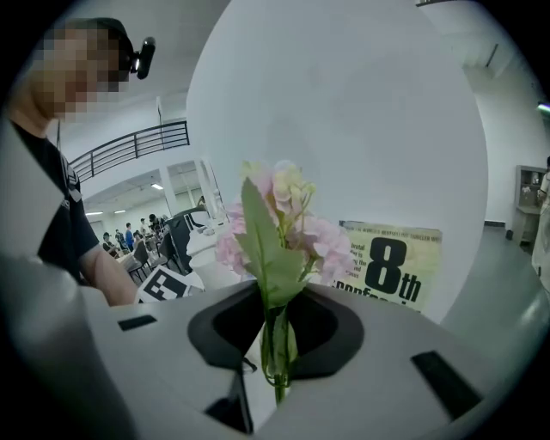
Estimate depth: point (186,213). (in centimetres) 182.2 centimetres
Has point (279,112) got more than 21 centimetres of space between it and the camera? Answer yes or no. yes
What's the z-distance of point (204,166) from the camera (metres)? 1.271 metres
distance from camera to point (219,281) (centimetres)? 23.7 centimetres
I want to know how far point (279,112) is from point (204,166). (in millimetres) 1291 millimetres
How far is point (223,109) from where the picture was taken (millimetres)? 570 millimetres
